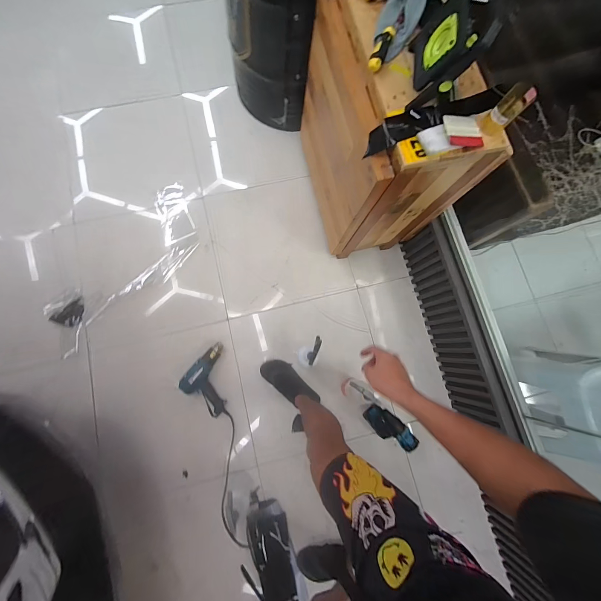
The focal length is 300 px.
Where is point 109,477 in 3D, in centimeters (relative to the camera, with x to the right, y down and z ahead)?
(-76.5, 69.7, 117.7)

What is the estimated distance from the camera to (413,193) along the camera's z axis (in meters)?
0.859

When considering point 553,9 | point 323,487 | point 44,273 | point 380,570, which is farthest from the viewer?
point 44,273

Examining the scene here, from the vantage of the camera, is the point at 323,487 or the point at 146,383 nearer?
the point at 323,487

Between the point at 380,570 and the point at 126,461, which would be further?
the point at 126,461

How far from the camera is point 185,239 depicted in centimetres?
137.1

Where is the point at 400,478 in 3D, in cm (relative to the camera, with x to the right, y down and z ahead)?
(39.1, 70.3, 125.0)

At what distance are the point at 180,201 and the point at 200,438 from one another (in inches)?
42.18

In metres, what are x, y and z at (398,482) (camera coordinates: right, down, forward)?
(0.379, 0.718, 1.247)

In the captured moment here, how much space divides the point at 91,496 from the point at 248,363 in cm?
66.8

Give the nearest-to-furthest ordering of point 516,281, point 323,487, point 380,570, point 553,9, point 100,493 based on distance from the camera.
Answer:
point 380,570, point 323,487, point 553,9, point 100,493, point 516,281

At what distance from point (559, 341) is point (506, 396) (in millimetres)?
656

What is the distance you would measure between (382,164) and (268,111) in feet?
3.297

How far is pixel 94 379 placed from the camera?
1.225 metres

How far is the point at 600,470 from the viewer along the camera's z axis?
139.1 cm

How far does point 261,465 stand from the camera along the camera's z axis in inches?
48.82

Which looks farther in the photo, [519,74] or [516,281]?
[516,281]

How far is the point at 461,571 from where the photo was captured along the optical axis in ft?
1.511

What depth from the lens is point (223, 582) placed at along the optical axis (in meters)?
1.144

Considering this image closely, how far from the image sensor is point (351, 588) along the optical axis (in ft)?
1.800

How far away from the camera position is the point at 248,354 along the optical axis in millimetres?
1300

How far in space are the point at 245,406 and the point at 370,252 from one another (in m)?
0.949

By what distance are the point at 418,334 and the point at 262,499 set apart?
97.1cm
